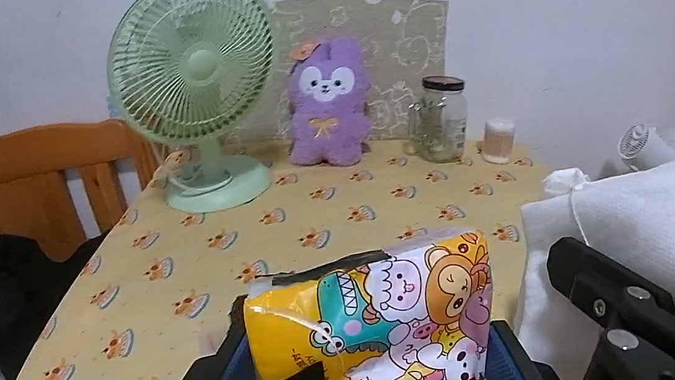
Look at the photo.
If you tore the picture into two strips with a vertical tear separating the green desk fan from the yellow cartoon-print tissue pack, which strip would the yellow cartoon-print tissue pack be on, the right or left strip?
right
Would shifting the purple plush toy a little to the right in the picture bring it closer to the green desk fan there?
no
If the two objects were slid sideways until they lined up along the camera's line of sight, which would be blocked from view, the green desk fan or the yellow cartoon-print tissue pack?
the green desk fan
